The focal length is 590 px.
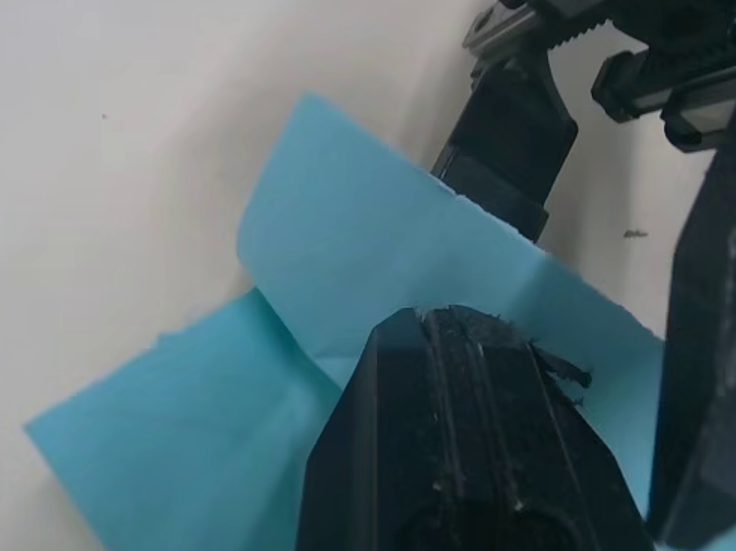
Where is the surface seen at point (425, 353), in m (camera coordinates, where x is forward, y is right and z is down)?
(0.070, 0.007, 0.009)

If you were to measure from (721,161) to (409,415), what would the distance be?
1.76 inches

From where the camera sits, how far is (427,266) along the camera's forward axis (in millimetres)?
98

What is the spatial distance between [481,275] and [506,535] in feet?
0.151

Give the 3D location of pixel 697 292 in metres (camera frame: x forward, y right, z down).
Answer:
(0.061, 0.035, 0.002)

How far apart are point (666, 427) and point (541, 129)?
7.8cm

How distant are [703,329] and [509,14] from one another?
0.084 meters

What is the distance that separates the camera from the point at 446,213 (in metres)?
0.099

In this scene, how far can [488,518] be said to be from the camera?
0.181 ft

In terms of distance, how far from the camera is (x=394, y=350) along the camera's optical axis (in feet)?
0.229

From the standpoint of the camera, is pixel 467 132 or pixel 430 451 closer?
pixel 430 451

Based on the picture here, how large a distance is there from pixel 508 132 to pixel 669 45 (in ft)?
0.107

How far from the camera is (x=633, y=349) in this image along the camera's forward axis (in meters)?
0.083

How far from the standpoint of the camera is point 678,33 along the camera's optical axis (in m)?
0.099

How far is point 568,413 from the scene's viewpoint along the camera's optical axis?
0.066 meters

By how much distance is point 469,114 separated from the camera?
4.59 inches

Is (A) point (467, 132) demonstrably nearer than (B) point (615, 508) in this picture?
No

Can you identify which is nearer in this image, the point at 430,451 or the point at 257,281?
the point at 430,451

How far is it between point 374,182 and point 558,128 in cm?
4.8

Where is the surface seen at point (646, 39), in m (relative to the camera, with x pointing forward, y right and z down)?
(0.106, 0.051, -0.043)

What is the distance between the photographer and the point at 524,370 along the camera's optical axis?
0.224 ft
